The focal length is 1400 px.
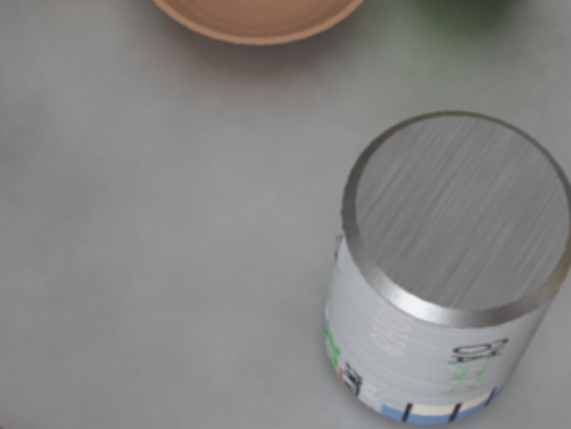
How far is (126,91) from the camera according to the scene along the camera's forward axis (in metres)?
0.571

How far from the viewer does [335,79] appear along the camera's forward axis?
576mm

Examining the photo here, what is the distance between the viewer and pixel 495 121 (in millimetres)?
446

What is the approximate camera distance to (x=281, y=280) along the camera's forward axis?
0.538 meters

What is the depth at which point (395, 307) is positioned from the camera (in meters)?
0.423

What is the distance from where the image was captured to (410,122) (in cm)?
44.5

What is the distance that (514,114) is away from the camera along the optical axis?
572 millimetres

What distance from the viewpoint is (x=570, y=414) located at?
0.520m
